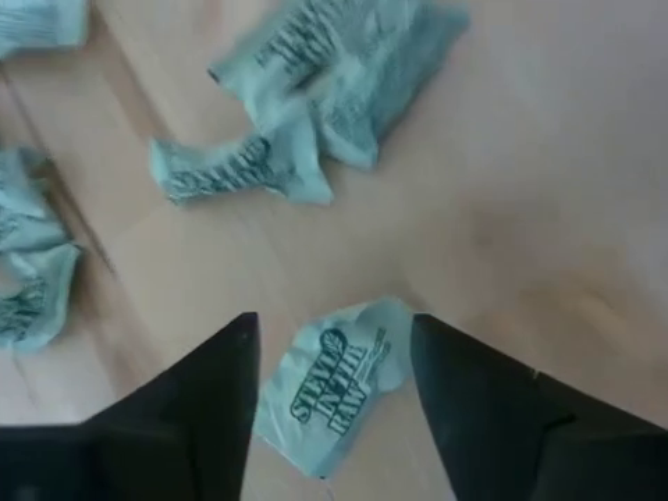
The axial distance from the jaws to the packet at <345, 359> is 1.4 cm.
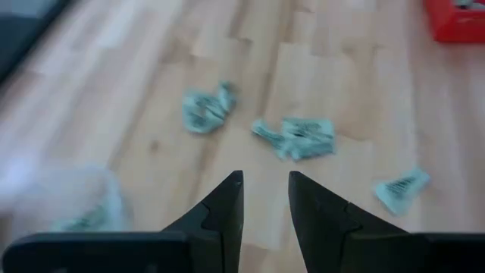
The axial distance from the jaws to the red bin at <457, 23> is 24.4 cm.
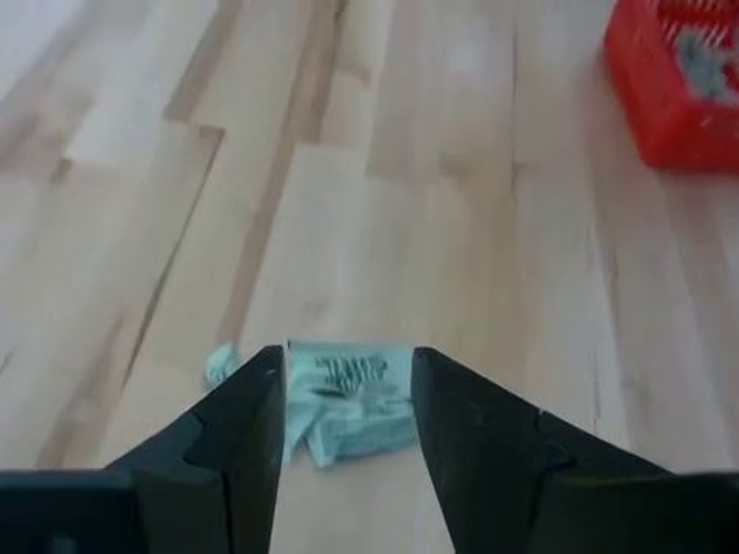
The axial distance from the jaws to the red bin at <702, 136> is 19.3 cm.
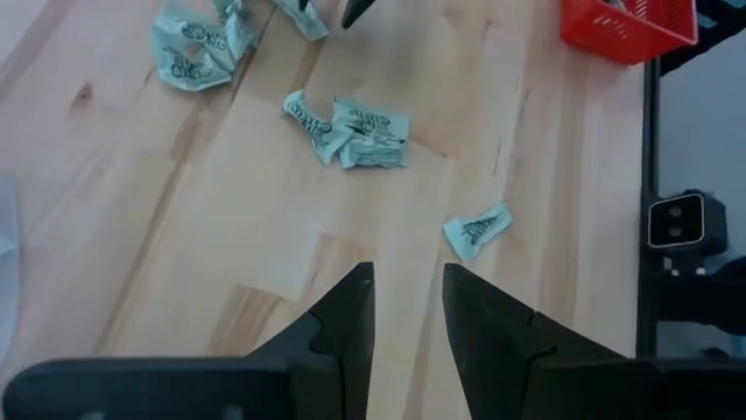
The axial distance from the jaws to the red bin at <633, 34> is 28.5 cm.
